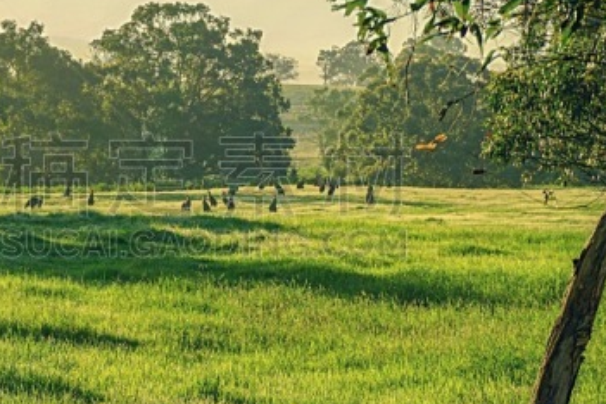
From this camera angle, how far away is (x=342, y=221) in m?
38.3

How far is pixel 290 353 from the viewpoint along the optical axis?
49.3 feet

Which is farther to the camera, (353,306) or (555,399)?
(353,306)

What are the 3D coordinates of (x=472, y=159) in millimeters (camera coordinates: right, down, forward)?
(12678, -3196, 80630)

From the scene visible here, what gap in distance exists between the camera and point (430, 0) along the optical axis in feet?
14.9

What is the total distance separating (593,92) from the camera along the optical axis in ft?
41.6

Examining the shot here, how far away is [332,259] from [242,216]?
15.7 metres

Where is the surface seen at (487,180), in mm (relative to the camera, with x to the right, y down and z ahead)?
(13213, -1554, 77043)

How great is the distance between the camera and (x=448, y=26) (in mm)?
4586

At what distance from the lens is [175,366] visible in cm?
1369

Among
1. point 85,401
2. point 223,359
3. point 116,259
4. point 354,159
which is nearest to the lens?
point 85,401

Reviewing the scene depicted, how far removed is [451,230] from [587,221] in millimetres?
9256

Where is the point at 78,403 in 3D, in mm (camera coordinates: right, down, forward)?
(-2461, 2209, 11299)

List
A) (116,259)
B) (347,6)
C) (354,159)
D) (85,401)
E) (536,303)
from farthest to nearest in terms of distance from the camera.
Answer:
(354,159)
(116,259)
(536,303)
(85,401)
(347,6)

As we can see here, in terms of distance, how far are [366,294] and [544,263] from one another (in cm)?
629

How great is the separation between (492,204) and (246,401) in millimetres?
39937

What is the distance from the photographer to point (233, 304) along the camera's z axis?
1920cm

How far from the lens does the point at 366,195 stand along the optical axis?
58093 mm

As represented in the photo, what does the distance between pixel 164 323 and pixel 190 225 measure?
58.8 ft

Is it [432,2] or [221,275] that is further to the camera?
[221,275]

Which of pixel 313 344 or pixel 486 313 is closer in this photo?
pixel 313 344

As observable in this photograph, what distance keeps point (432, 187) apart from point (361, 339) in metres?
60.3

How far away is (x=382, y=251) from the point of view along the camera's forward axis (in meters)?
28.1
